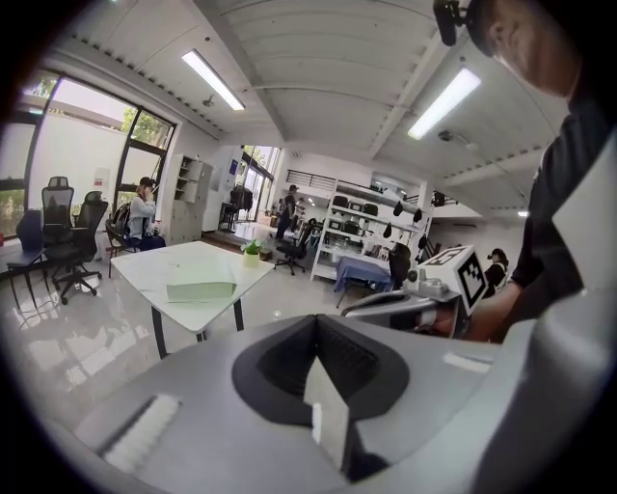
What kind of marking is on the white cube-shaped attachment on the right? It has black-and-white square patterns that look like tracking markers.
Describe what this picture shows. A fisheye view from a gripper shows a bright room with a white table, office chairs, shelves and several people, one of them standing close by on the right.
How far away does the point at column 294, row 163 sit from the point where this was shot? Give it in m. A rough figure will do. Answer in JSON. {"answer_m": 5.0}
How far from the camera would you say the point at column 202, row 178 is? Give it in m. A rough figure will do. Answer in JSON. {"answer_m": 2.6}
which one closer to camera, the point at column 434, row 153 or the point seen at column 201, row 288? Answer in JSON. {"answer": "point seen at column 201, row 288"}
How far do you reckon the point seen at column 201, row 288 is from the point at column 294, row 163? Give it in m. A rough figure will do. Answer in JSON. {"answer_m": 5.6}
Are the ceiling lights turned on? Yes, they are lit.
